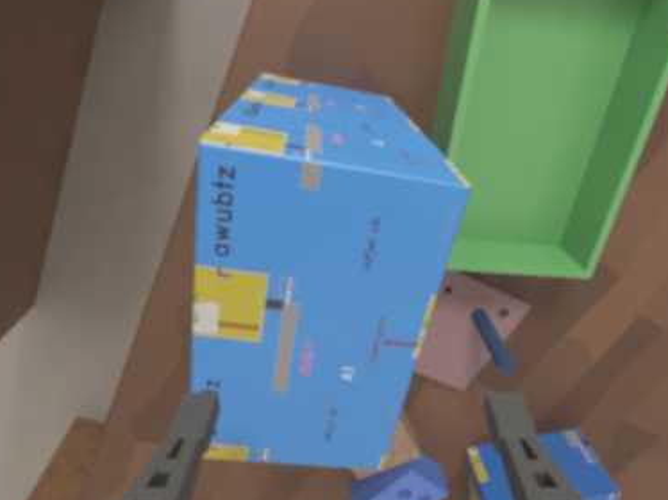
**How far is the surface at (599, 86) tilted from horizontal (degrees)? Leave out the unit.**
0

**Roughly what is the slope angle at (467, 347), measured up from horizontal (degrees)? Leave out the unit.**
0

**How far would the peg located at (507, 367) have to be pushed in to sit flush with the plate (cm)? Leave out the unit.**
6

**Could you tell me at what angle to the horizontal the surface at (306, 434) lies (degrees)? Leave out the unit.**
0

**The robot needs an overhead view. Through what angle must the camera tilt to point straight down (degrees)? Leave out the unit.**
26

